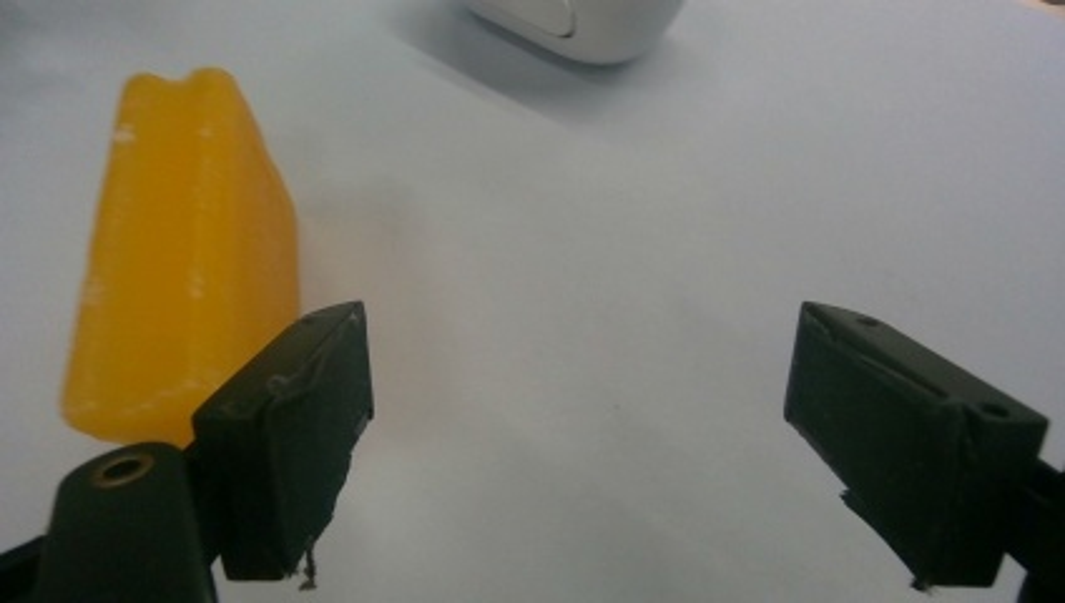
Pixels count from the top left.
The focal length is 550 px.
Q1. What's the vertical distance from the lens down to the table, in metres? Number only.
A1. 0.17

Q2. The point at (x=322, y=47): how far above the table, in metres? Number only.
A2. 0.00

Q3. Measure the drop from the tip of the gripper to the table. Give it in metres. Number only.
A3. 0.07

